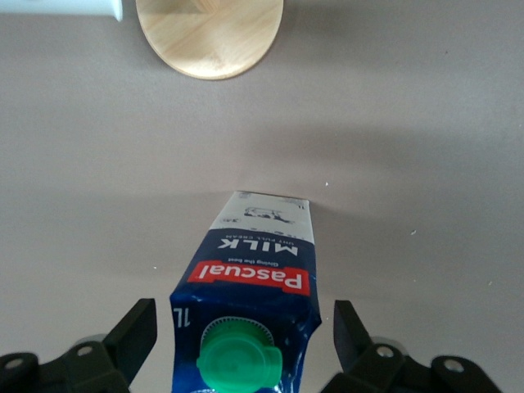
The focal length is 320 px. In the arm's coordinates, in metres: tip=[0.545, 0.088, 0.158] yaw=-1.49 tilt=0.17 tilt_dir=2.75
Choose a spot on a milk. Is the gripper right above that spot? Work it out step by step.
Milk: at (255, 271)
Spot straight below the gripper: (244, 319)
Gap right in the image ≈ 0.005 m
Gap up in the image ≈ 0.026 m
Image right, in the arm's axes = (cos(yaw), sin(yaw)) = (cos(-1.49), sin(-1.49)) = (0.081, -0.997)
Image up, in the arm's axes = (-sin(yaw), cos(yaw)) = (0.997, 0.081)
Move = gap right × image right + gap up × image up = 0.005 × (0.081, -0.997) + 0.026 × (0.997, 0.081) = (0.026, -0.003) m
Target = tip + move = (0.545, 0.088) + (0.026, -0.003) = (0.571, 0.085) m
Length of the move = √(0.026² + (-0.003)²) = 0.026 m
Lined up (within 0.02 m)? 0.026 ≥ 0.02, so no
